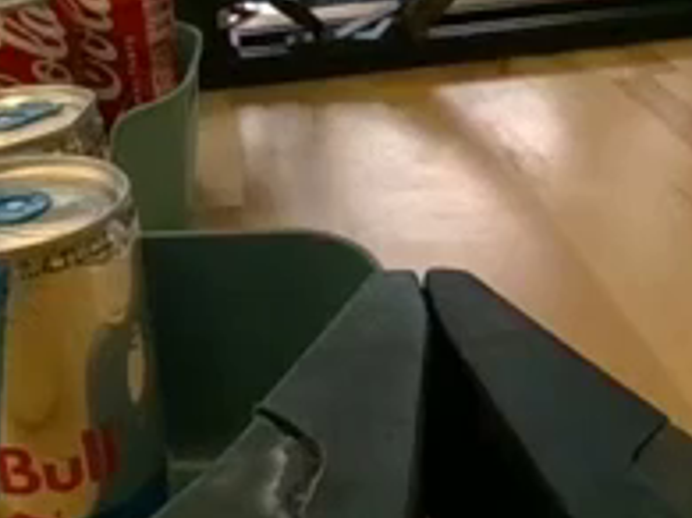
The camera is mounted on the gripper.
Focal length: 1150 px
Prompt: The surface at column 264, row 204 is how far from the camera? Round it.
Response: 61 centimeters

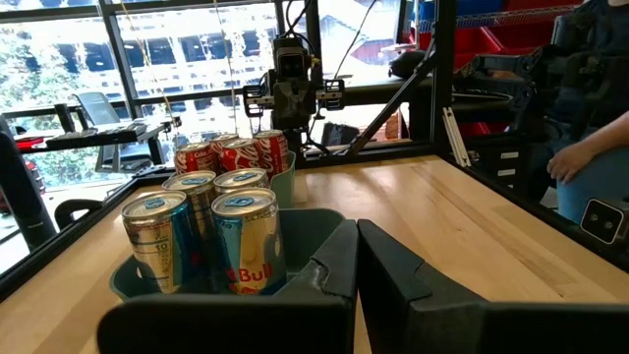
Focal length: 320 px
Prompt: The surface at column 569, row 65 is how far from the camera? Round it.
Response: 66 centimeters

